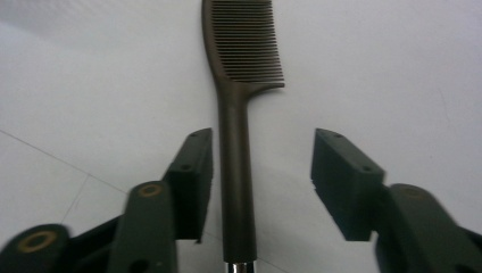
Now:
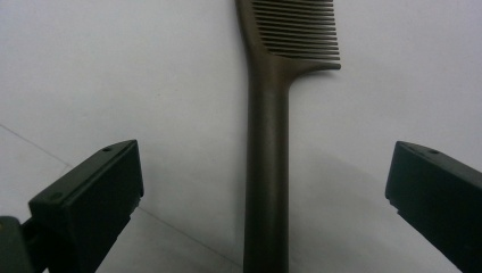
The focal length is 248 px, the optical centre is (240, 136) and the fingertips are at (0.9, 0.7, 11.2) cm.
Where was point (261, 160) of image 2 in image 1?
[229, 155]
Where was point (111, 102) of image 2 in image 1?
[119, 126]
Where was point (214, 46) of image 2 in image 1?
[191, 78]
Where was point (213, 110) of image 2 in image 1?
[194, 125]
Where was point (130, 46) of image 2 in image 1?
[130, 84]
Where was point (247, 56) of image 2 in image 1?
[215, 84]
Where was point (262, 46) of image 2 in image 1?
[225, 76]
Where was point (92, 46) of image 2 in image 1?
[103, 86]
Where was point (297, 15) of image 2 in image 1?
[249, 51]
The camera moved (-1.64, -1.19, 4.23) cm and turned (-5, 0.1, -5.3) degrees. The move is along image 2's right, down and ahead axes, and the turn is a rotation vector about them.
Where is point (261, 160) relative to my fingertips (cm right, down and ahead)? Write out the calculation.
Same point in image 1: (229, 155)
Lens distortion: small
With the camera's turn undone = (229, 155) rotated by (5, -0.1, 5.3) degrees = (228, 132)
Shift in x = 228 − 261 = -33 px
Pixels from centre = 228 − 240 = -12 px
Depth = (focal length × move right − pixels from centre × move ahead) / shift = (248 × (-1.64) − (-12) × 4.23) / (-33) = (-406.72 − (-50.76)) / (-33) = -355.96 / (-33) = 10.8 cm
Right of the camera = (x − centre x) × depth / focal length = (261 − 240) × 10.8 / 248 = 0.9 cm
Down from the camera = (y − centre y) × depth / focal length = (160 − 136) × 10.8 / 248 = 1.0 cm
Offset = (right, down, depth) − fingertips = (0.9, 1.0, 10.8) − (0.9, 0.7, 11.2) = (0.0, 0.3, -0.4) cm
Is that point where the fingertips would close? yes
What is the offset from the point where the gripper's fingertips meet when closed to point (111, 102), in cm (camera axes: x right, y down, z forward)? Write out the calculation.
Same point in image 1: (119, 126)
Lens distortion: small
With the camera's turn undone = (119, 126) rotated by (5, -0.1, 5.3) degrees = (120, 93)
Shift in x = 120 − 111 = 9 px, too small to triangulate
Estimated depth ≈ 12.2 cm
Right of the camera = (x − centre x) × depth / focal length = (111 − 240) × 12.2 / 248 = -6.3 cm
Down from the camera = (y − centre y) × depth / focal length = (102 − 136) × 12.2 / 248 = -1.7 cm
Offset = (right, down, depth) − fingertips = (-6.3, -1.7, 12.2) − (0.9, 0.7, 11.2) = (-7.2, -2.4, 1.0) cm
Is that point where the fingertips would close? no
